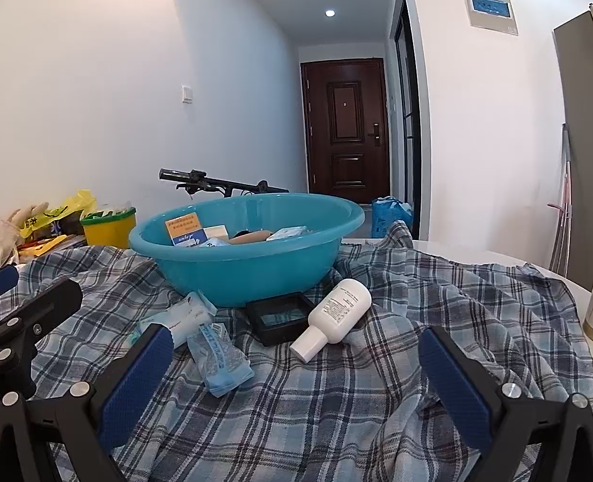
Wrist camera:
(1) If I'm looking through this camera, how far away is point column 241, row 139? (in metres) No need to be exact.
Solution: around 2.1 m
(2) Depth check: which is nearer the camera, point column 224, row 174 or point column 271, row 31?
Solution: point column 224, row 174
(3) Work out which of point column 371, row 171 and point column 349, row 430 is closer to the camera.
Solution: point column 349, row 430
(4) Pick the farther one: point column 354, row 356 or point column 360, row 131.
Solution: point column 360, row 131
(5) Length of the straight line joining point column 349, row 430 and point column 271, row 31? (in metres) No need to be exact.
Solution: around 3.3 m
